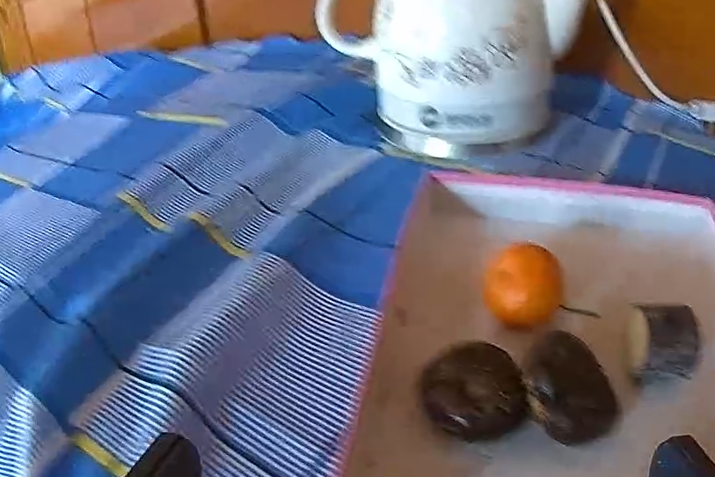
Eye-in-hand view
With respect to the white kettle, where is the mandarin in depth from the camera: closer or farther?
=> closer
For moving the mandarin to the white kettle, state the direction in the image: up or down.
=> up
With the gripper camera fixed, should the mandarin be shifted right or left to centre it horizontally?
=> left
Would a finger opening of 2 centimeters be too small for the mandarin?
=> yes
